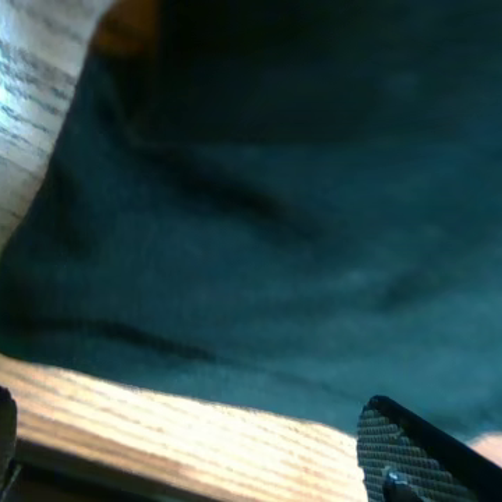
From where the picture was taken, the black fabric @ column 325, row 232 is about 8.9 centimeters away.
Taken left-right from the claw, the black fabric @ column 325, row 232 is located 2.7 centimeters right.
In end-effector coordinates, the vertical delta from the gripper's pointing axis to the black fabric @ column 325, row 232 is 3.7 centimeters up.
